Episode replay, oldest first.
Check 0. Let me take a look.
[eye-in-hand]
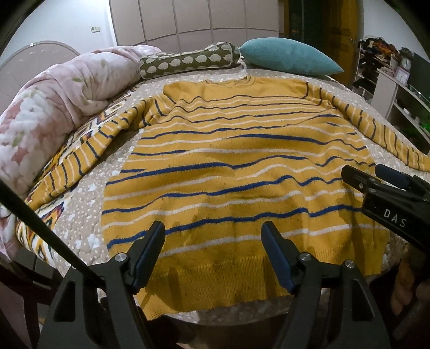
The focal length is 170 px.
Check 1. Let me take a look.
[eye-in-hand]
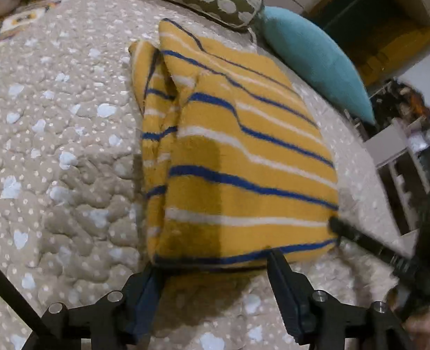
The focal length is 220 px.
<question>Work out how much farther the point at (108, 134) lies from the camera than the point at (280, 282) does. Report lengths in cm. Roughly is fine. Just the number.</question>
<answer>7</answer>
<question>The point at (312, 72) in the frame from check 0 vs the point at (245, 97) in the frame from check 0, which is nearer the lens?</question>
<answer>point at (245, 97) in the frame from check 0</answer>
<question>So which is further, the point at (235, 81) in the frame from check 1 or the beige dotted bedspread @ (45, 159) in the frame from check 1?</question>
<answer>point at (235, 81) in the frame from check 1</answer>
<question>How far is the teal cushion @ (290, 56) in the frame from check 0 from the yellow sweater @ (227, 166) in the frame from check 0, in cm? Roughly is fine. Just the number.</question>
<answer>57</answer>
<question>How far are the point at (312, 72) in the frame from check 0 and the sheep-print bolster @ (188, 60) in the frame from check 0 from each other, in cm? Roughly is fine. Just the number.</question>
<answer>49</answer>
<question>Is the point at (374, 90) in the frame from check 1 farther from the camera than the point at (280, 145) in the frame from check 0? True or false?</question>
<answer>True.</answer>
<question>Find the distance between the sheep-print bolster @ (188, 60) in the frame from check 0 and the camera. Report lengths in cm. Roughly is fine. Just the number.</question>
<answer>51</answer>
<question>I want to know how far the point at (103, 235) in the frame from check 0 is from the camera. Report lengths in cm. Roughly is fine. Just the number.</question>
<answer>13</answer>
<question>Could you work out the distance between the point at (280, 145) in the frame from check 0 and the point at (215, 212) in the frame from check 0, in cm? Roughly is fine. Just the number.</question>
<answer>12</answer>
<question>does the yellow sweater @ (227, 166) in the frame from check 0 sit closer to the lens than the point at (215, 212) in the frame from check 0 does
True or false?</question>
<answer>False.</answer>
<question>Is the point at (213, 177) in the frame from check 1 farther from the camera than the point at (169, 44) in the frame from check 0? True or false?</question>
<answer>False.</answer>
